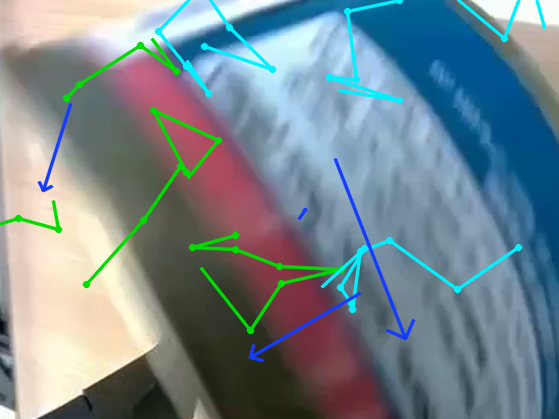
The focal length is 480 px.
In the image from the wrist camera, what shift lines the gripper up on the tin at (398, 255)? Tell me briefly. 0.3 centimeters right and 3.9 centimeters up.
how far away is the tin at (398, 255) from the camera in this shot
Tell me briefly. About 5.2 centimeters from the camera.
